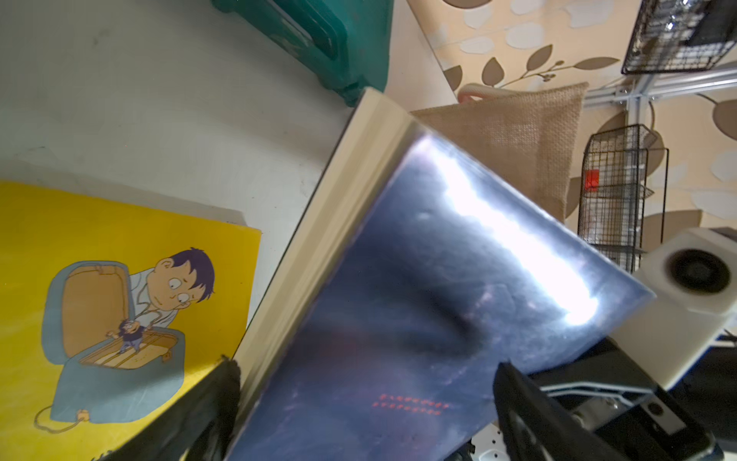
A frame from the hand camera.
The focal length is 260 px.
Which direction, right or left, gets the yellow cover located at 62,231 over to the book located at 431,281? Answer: Right
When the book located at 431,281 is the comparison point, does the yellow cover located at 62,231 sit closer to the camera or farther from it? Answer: Farther
